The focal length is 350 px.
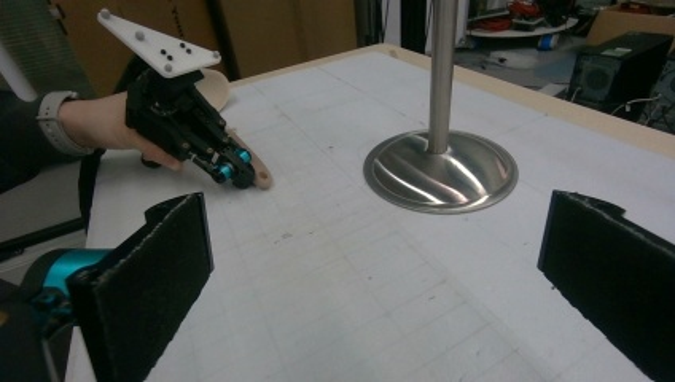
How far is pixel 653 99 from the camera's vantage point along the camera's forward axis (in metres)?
1.370

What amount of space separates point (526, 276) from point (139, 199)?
363 mm

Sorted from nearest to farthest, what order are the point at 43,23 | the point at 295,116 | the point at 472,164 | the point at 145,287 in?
the point at 145,287 < the point at 472,164 < the point at 295,116 < the point at 43,23

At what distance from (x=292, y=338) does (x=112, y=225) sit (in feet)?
0.755

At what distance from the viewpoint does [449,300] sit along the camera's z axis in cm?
22.4

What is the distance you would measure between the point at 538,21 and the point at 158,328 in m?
3.193

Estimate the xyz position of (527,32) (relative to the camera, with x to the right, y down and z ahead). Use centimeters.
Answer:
(138.6, -114.8, 249.6)

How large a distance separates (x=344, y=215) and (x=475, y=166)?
0.134 metres

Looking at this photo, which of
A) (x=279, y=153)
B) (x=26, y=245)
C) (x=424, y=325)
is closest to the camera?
(x=424, y=325)

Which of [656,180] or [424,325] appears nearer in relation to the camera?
[424,325]

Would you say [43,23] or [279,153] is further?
[43,23]

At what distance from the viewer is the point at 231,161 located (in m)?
0.336

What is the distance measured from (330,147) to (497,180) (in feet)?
0.601

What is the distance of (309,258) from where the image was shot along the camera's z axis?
267 millimetres

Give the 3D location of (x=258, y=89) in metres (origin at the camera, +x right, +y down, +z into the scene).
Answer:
(-0.134, -0.173, 0.595)

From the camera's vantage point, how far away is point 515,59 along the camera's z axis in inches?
94.60

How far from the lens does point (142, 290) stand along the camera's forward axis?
64 millimetres

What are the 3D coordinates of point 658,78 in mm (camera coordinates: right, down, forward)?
(1338, -466, 1434)

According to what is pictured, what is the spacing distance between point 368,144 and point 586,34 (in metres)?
3.088

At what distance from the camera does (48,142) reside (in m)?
0.352

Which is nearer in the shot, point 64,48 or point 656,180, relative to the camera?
point 656,180

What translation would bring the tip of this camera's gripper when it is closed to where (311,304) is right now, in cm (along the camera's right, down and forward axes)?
(-2.6, 7.1, 12.1)

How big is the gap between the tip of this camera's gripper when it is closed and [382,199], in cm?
20.6

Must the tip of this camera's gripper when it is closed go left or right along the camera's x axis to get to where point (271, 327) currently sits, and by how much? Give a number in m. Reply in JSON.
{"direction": "left", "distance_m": 0.051}

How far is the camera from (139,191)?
37.4 centimetres

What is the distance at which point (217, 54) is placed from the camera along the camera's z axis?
31.5 centimetres

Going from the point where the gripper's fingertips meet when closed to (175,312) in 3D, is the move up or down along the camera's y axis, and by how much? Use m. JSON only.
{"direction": "down", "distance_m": 0.020}
